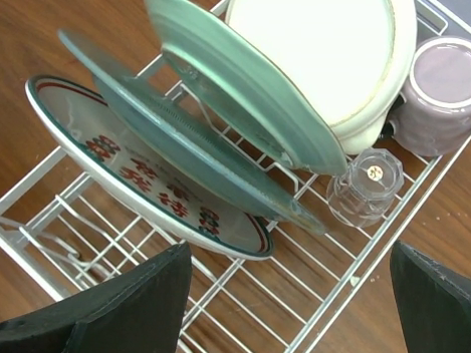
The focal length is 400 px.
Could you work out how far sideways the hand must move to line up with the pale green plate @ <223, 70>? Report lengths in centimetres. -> I'd say 4.0 cm left.
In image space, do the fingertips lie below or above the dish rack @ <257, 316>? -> The fingertips appear above the dish rack @ <257, 316> in the image.
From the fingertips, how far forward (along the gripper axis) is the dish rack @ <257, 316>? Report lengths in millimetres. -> Roughly 88 mm.
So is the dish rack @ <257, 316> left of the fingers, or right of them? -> Left!
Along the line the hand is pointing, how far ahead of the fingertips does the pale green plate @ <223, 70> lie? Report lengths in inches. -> About 5.0 in.
